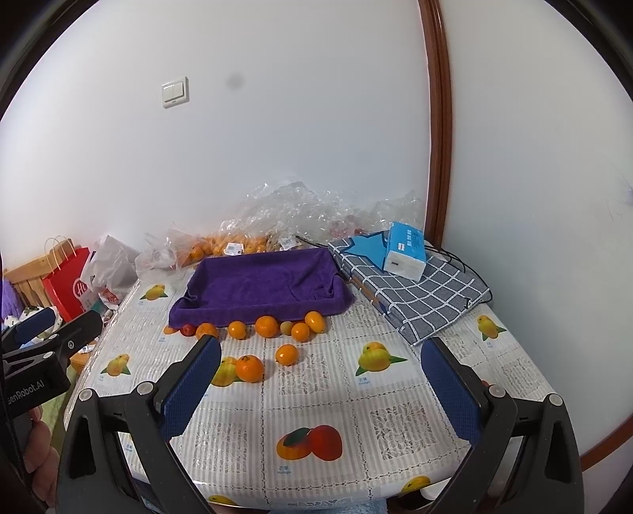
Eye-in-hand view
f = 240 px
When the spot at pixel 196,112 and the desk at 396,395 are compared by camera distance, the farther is the spot at pixel 196,112.
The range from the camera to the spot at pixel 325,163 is 67.3 cm.
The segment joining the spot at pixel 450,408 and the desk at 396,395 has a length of 26.5 cm.
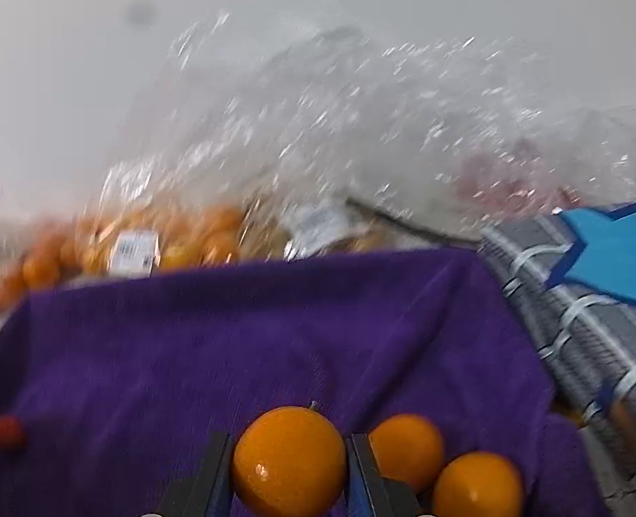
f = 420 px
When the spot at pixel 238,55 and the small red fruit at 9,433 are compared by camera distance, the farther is the spot at pixel 238,55.
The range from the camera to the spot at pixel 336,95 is 34.3 cm.
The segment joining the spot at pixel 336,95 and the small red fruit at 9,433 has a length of 34.3 cm.
